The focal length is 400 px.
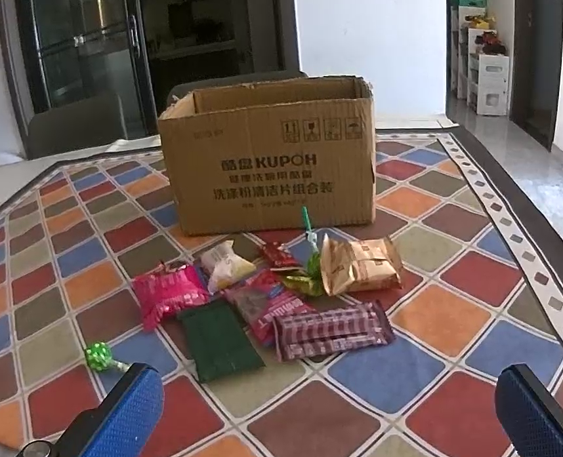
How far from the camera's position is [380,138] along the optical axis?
0.727 meters

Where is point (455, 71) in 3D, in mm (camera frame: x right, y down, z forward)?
(1784, -1686, 3743)

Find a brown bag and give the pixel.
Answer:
(363, 264)

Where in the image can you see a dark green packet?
(221, 341)

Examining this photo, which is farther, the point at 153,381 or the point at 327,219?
the point at 327,219

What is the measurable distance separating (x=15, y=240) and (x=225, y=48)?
301.9 centimetres

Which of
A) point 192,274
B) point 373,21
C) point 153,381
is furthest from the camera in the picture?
point 373,21

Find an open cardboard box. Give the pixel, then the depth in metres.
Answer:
[271, 158], 0.424 metres

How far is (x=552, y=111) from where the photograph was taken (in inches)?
100.19

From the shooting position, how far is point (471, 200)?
48.6 centimetres

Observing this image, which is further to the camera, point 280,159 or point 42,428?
point 280,159

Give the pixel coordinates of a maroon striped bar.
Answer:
[332,331]

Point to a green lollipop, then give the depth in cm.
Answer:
(99, 357), 30.2 cm

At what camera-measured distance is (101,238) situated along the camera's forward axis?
523 millimetres

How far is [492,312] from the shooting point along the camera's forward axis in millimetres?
311

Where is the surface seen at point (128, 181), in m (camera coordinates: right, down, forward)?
(-0.282, -0.088, 0.706)

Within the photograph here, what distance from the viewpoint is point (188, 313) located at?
34.8 centimetres

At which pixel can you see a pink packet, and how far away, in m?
(170, 292), 0.352 m

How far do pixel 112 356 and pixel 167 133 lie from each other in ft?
0.769

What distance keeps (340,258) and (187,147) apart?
205 mm

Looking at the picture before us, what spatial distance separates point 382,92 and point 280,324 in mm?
1459

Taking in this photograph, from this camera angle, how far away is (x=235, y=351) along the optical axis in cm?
30.6

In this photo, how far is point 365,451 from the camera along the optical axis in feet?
0.718
